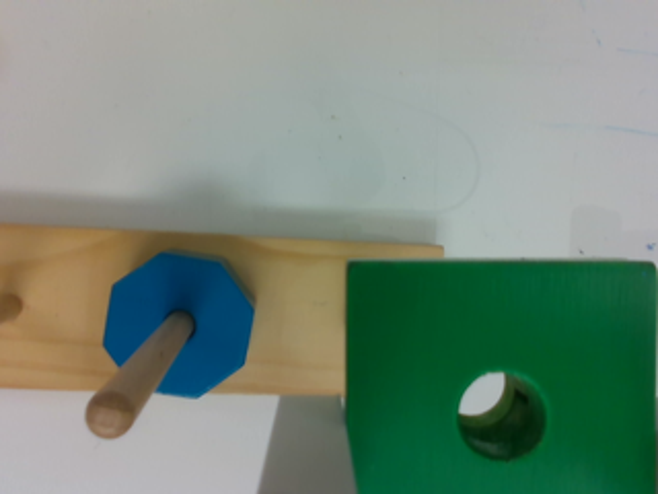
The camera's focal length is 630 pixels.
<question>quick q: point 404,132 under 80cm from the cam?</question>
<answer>yes</answer>
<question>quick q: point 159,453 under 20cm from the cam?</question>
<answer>no</answer>
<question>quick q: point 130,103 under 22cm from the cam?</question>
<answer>no</answer>
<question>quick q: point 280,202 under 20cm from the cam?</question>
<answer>no</answer>
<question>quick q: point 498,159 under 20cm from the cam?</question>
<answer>no</answer>
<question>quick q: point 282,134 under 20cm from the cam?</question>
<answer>no</answer>
